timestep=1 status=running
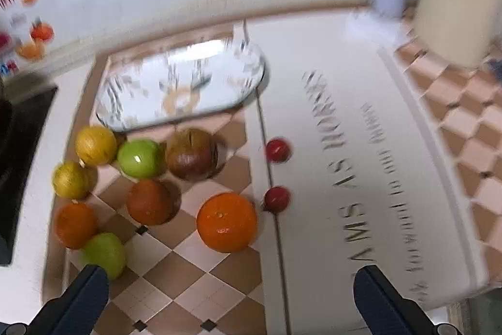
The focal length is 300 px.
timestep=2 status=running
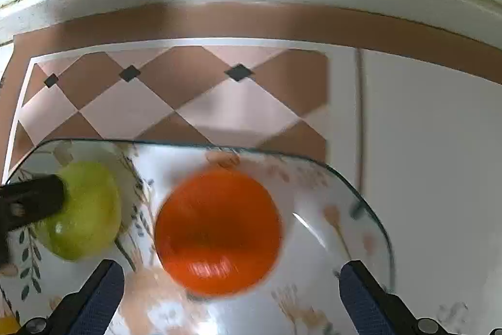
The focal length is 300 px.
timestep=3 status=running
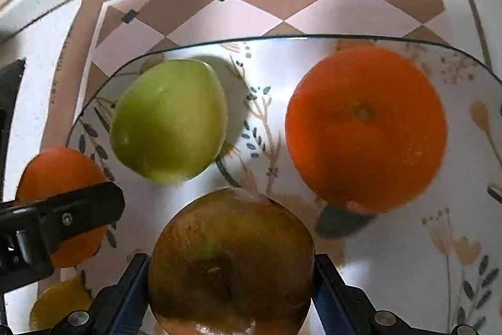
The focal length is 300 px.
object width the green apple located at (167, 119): 5.7 cm
